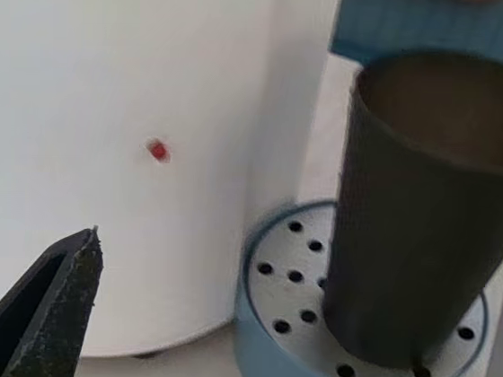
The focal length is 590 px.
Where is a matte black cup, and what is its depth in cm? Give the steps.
Position in the image: (464, 134)
Edges: (435, 355), (477, 57)
Span in the image = √((477 - 435)² + (355 - 57)²) = 301 px
Real span ≈ 12.1 cm
Depth = focal length · real span / span in the image = 590 · 12.1 / 301 = 23.7 cm
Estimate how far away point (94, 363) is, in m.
0.30
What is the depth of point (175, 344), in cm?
29.2
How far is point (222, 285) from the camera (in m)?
0.28
